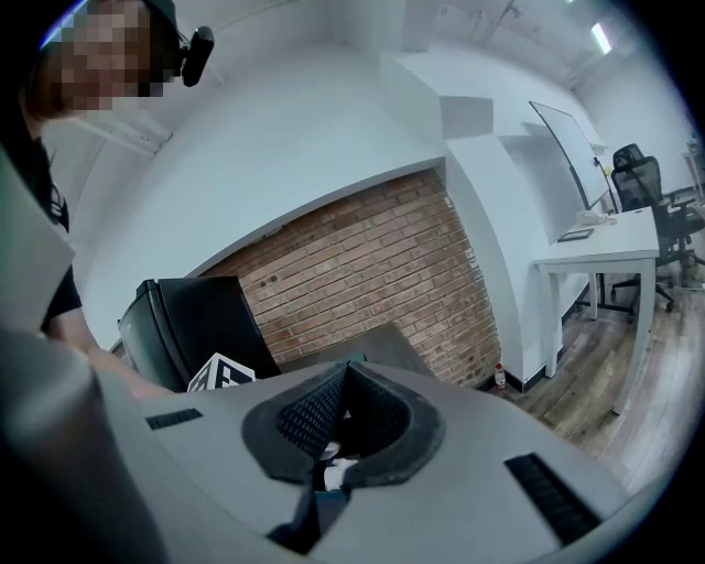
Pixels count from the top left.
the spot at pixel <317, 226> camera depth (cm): 83.1
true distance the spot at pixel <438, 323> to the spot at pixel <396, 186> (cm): 76.9
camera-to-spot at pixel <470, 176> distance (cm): 61.2
